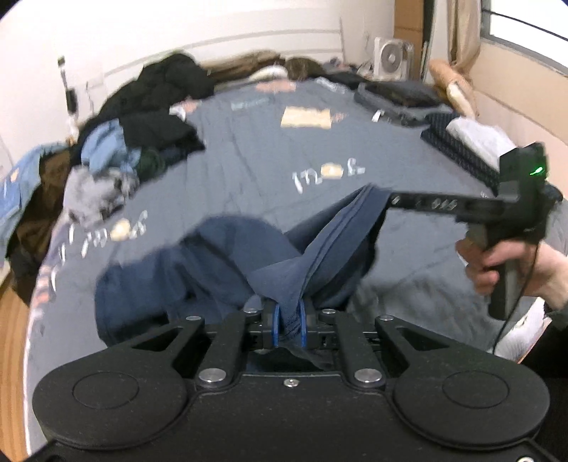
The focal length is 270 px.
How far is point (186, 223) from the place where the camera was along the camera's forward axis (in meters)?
0.54

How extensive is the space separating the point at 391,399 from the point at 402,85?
1119 millimetres

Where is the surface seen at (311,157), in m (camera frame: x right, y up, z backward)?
(0.056, 0.212, -0.718)

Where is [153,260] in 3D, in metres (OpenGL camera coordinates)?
(-0.202, -0.039, -0.350)

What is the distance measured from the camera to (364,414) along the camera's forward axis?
0.153 ft

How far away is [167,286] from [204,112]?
1.00 m

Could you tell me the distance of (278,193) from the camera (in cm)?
60.1

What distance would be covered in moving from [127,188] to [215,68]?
3.316 ft

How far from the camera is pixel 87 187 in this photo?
0.57 meters

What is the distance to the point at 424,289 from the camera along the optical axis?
39.8cm

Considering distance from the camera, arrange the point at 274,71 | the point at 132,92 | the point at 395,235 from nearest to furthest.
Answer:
the point at 395,235, the point at 132,92, the point at 274,71

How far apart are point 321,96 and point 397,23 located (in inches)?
53.31

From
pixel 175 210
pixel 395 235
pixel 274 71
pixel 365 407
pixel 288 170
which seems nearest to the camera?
pixel 365 407

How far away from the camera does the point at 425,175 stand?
63.8 cm

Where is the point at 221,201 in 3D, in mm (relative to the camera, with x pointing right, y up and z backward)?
(-159, 73, -591)

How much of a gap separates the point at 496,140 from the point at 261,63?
4.461ft

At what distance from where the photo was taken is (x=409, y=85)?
0.89 m

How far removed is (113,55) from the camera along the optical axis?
3.763 feet

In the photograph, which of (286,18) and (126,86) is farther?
(286,18)

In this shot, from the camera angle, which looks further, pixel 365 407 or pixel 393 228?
pixel 393 228

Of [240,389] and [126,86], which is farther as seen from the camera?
[126,86]

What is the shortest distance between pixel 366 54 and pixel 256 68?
1.08 m

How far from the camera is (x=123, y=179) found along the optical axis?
622 millimetres
